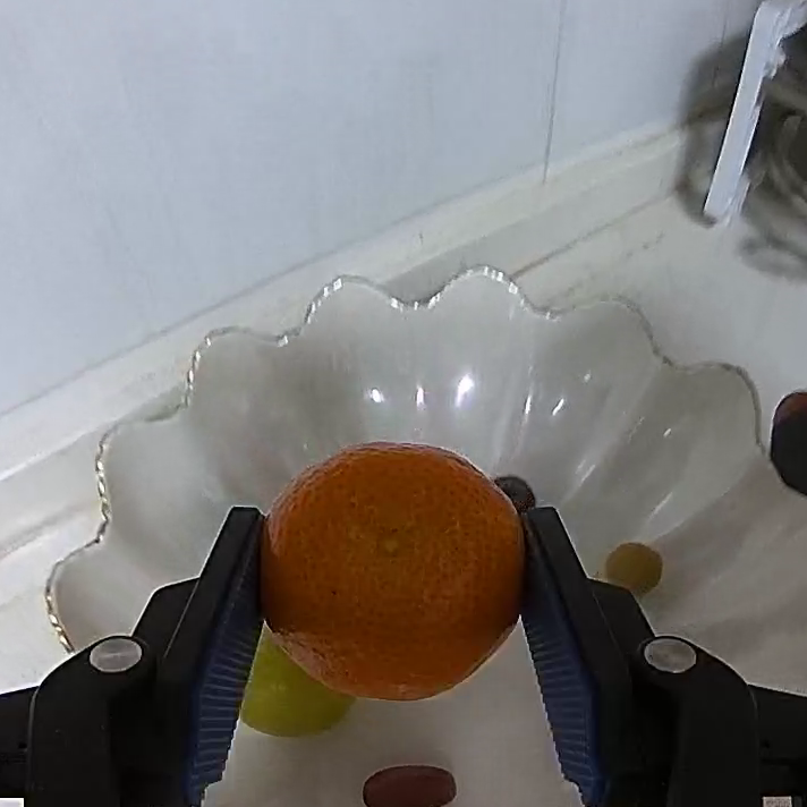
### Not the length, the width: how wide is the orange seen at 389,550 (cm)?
4.1

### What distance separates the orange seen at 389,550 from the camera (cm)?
9.8

